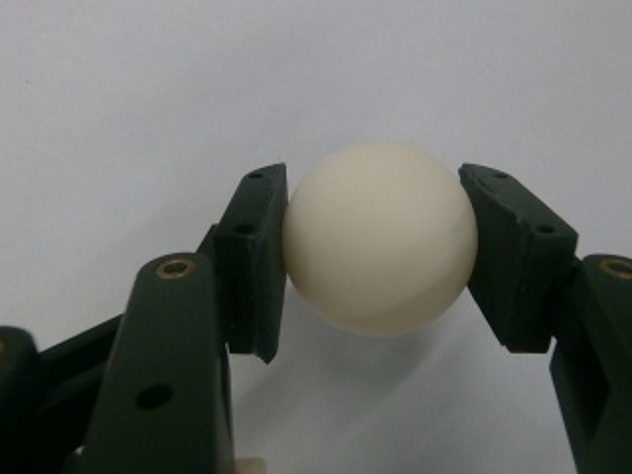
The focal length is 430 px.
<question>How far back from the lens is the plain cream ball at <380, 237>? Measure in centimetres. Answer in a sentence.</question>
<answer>The depth at the plain cream ball at <380, 237> is 9.1 cm.</answer>
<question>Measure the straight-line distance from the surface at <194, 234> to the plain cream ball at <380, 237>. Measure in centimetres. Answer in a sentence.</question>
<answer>A string stretched from the surface at <194, 234> to the plain cream ball at <380, 237> would measure 6.4 cm.</answer>
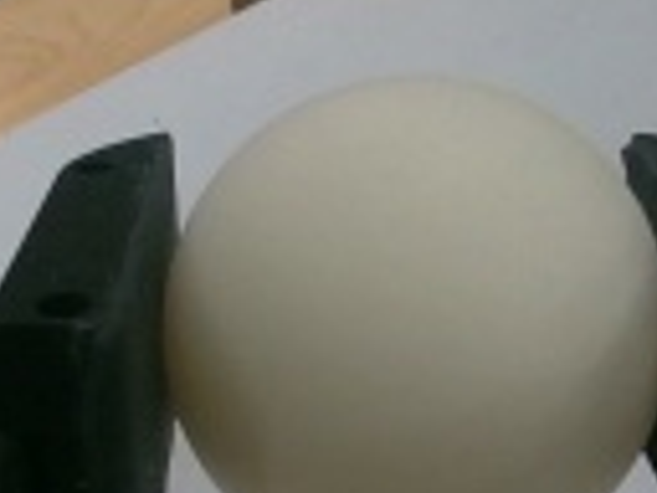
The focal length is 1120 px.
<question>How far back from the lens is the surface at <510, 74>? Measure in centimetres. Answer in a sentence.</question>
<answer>The depth at the surface at <510, 74> is 42.4 cm.</answer>
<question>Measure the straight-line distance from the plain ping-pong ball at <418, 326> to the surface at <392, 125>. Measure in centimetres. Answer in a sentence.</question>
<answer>A string stretched from the plain ping-pong ball at <418, 326> to the surface at <392, 125> would measure 2.0 cm.</answer>
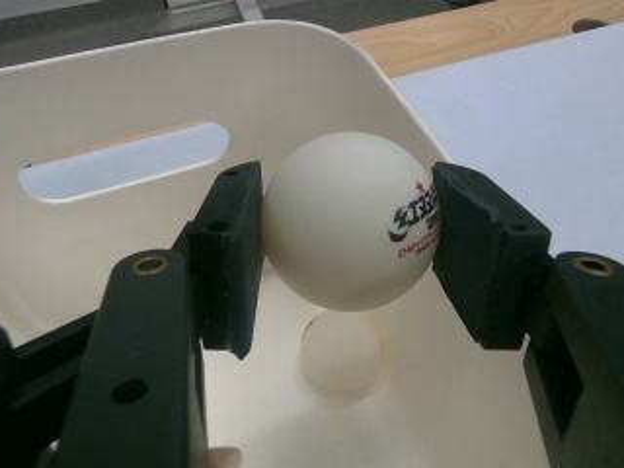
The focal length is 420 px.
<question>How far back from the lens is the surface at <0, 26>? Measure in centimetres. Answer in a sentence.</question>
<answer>The depth at the surface at <0, 26> is 151.9 cm.</answer>
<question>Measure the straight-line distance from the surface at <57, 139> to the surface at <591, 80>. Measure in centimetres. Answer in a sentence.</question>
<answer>A string stretched from the surface at <57, 139> to the surface at <591, 80> would measure 41.3 cm.</answer>
